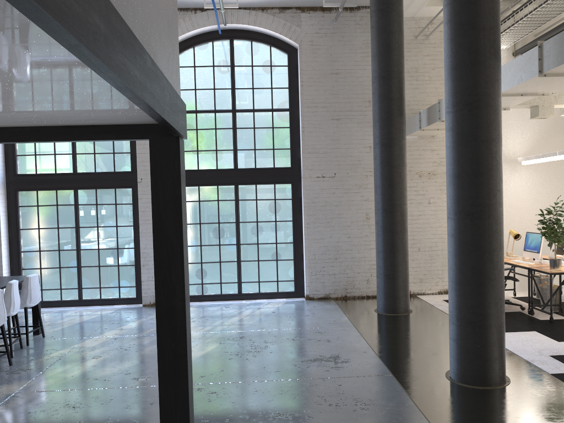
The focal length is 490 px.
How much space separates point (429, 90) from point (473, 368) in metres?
5.92

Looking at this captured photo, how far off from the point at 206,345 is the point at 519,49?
7.59m

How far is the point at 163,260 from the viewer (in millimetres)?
2566

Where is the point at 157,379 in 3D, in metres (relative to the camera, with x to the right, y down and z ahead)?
(-1.32, 1.70, 5.17)

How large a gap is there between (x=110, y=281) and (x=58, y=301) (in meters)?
1.02

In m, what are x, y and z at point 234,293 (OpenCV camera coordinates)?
(-0.91, 1.43, 9.40)

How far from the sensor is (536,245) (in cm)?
782

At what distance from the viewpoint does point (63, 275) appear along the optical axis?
9.23 metres

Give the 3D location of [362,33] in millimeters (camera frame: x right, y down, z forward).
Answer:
(1494, -3439, 9043)

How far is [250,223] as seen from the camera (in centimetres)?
937

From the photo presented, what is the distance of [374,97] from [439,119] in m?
1.11

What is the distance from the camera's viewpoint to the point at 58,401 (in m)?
4.66

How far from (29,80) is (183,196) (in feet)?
3.46

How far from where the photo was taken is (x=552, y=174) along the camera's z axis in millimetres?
9298

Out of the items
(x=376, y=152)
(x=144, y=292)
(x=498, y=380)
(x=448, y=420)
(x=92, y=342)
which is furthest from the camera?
(x=144, y=292)

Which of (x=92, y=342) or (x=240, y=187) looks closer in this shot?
(x=92, y=342)

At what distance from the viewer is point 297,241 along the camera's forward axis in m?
9.36

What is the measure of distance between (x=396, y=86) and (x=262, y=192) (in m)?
3.17

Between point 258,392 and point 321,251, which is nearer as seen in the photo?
point 258,392

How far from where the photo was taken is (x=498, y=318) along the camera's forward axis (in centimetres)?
470

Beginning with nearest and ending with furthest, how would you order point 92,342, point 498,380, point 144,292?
1. point 498,380
2. point 92,342
3. point 144,292

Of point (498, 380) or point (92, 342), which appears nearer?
point (498, 380)

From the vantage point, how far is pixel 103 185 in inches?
360
